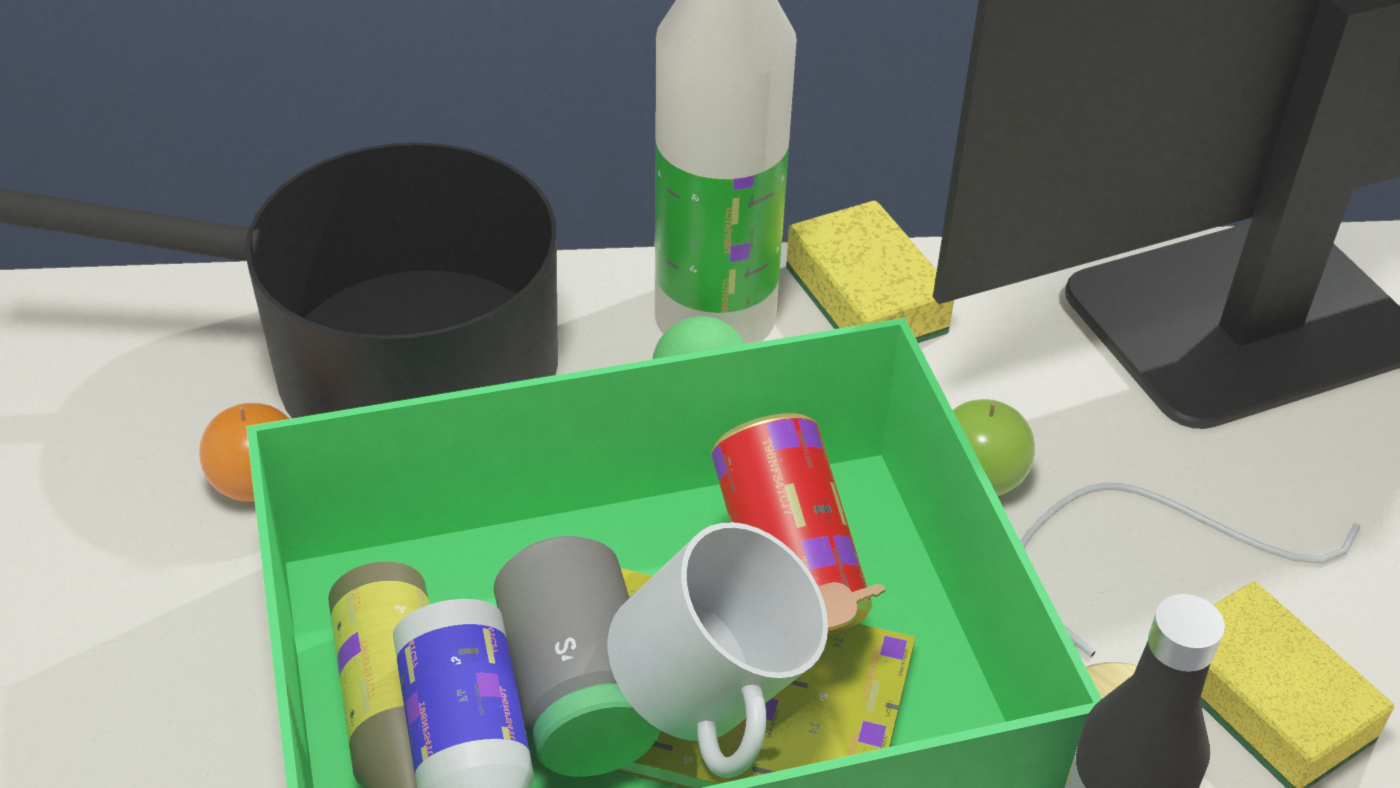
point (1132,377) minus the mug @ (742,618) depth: 0.251 m
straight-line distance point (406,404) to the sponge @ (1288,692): 0.530 m
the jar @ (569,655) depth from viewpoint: 0.920 m
